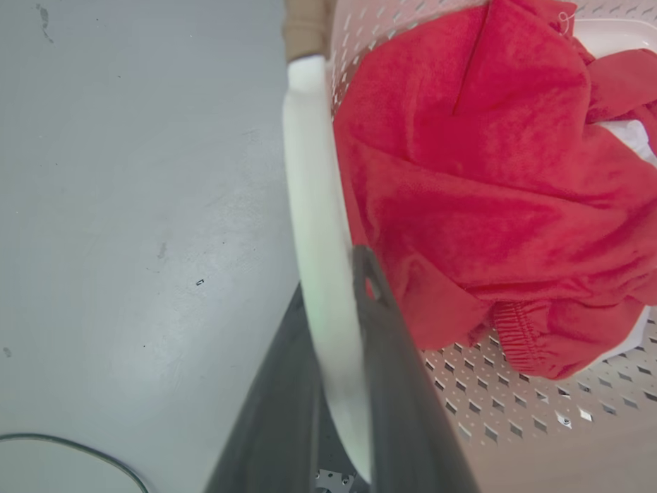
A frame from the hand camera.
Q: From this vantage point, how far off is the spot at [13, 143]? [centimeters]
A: Its depth is about 42.7 centimeters.
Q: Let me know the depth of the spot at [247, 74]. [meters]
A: Depth: 0.418 meters.
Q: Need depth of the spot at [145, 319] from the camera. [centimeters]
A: Estimated at 45.3 centimeters.
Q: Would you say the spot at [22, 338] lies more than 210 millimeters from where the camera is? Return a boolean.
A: True
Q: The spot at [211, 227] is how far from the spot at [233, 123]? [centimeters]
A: I'd say 13.2 centimeters.
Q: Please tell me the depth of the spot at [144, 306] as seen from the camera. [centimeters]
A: That's 45.5 centimeters.
